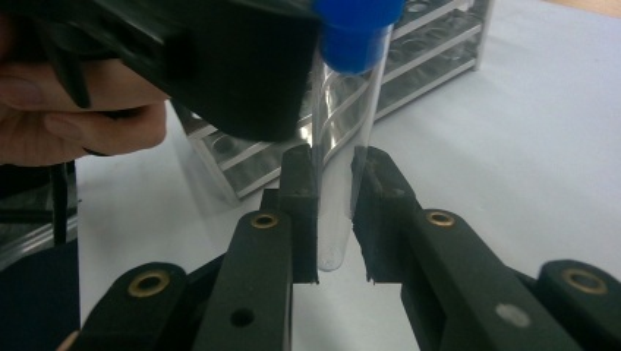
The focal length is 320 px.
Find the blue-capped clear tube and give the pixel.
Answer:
(344, 138)

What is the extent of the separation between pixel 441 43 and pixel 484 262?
0.747ft

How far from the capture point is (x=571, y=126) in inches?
8.71

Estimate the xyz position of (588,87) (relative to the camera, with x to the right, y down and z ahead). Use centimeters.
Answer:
(21.4, -6.9, 24.2)

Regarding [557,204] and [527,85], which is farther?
[527,85]

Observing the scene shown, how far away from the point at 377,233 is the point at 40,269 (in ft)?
1.101

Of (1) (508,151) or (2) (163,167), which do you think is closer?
(1) (508,151)

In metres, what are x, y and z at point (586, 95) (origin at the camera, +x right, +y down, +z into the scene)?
(0.208, -0.061, 0.237)

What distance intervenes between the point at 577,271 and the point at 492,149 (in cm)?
18.1

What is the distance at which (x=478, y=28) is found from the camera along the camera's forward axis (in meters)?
0.251

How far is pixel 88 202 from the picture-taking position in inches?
10.48

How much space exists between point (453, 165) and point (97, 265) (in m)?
0.258

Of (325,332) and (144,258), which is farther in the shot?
(144,258)

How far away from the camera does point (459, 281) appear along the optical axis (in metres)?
0.057

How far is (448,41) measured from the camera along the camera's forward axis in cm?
24.4

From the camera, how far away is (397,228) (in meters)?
0.081

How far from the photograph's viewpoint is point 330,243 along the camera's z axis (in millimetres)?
100

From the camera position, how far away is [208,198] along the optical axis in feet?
0.796
